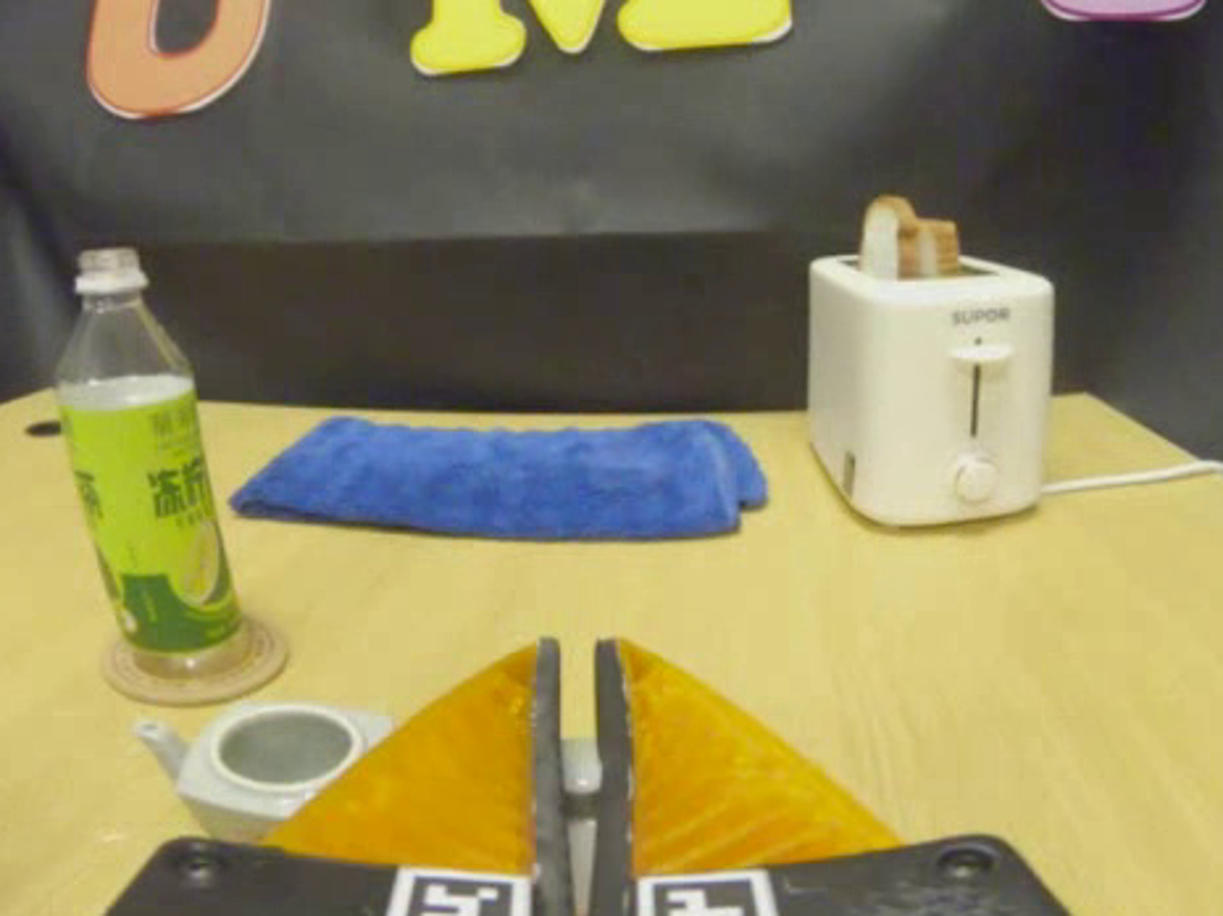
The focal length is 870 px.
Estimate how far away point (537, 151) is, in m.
0.794
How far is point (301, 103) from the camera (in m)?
0.861
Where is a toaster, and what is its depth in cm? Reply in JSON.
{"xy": [929, 385], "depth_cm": 47.4}
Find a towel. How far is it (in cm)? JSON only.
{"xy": [506, 477], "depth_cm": 61.5}
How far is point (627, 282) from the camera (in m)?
0.793
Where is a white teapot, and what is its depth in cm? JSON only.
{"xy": [264, 762], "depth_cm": 22.8}
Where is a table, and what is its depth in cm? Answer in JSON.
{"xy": [1132, 727], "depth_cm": 25.0}
